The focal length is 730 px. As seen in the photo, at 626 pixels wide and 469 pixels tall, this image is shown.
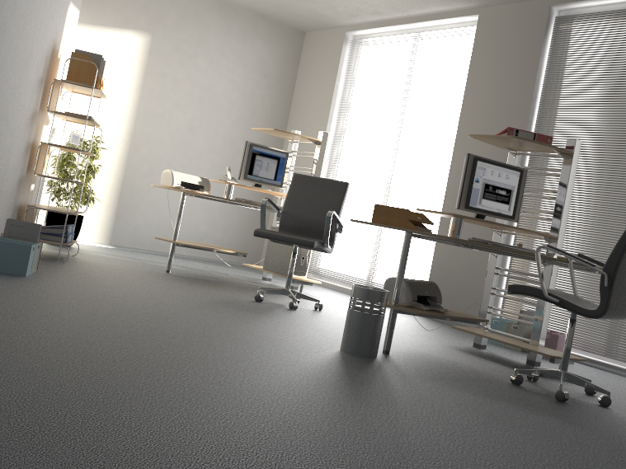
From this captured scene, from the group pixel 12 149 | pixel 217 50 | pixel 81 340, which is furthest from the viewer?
pixel 217 50

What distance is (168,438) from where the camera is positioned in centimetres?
206

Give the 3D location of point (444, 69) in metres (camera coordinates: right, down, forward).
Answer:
(1.31, -1.65, 7.20)

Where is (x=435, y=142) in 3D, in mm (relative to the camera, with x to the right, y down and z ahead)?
(1214, -912, 7150)

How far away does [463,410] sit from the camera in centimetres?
312

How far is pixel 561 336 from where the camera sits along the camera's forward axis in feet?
18.0

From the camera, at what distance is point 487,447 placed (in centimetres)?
259

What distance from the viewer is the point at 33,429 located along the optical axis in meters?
1.94

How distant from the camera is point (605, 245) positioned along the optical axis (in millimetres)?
5610

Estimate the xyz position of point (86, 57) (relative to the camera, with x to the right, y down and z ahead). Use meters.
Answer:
(-1.81, -1.42, 5.86)

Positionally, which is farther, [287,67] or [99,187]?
[287,67]

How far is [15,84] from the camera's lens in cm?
480

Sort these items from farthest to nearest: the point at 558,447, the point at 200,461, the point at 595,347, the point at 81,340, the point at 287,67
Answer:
the point at 287,67, the point at 595,347, the point at 81,340, the point at 558,447, the point at 200,461

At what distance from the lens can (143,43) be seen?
7.82 meters

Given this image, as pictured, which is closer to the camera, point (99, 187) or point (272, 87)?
point (99, 187)

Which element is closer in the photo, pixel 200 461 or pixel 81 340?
pixel 200 461

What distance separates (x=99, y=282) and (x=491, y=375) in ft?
8.60

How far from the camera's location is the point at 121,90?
7.75 meters

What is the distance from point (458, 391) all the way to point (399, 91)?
4923 millimetres

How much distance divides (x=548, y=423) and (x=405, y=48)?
532 centimetres

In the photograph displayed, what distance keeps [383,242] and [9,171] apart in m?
3.74

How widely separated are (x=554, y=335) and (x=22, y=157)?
13.7ft

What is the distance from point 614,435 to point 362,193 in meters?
4.97
